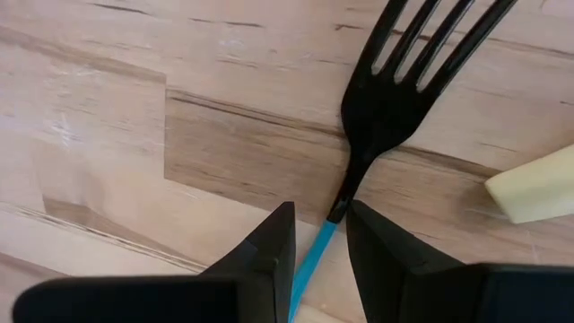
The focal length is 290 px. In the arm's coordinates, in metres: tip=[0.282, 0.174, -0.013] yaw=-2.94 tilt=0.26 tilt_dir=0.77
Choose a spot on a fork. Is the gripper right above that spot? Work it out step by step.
Fork: at (386, 106)
Where the gripper would land: (321, 205)
Error right in the picture ≈ 0.017 m
Error up in the picture ≈ 0.040 m
Picture right, in the arm's axes = (cos(yaw), sin(yaw)) = (cos(-2.94), sin(-2.94)) = (-0.980, -0.200)
Picture up, in the arm's axes = (-sin(yaw), cos(yaw)) = (0.200, -0.980)
Move = error right × picture right + error up × picture up = 0.017 × (-0.980, -0.200) + 0.040 × (0.200, -0.980) = (-0.009, -0.043) m
Goal = tip + move = (0.282, 0.174) + (-0.009, -0.043) = (0.273, 0.131) m
Length of the move = √((-0.009)² + (-0.043)²) = 0.044 m
Lined up (within 0.02 m)? 0.044 ≥ 0.02, so no
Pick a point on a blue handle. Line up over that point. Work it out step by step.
Blue handle: at (306, 270)
Where the gripper would land: (321, 205)
Error right in the picture ≈ -0.005 m
Error up in the picture ≈ -0.034 m
Picture right, in the arm's axes = (cos(yaw), sin(yaw)) = (cos(-2.94), sin(-2.94)) = (-0.980, -0.200)
Picture up, in the arm's axes = (-sin(yaw), cos(yaw)) = (0.200, -0.980)
Move = error right × picture right + error up × picture up = -0.005 × (-0.980, -0.200) + (-0.034) × (0.200, -0.980) = (-0.002, 0.034) m
Goal = tip + move = (0.282, 0.174) + (-0.002, 0.034) = (0.280, 0.208) m
Length of the move = √((-0.002)² + 0.034²) = 0.034 m
Lined up before moving (within 0.02 m)? 0.034 ≥ 0.02, so no
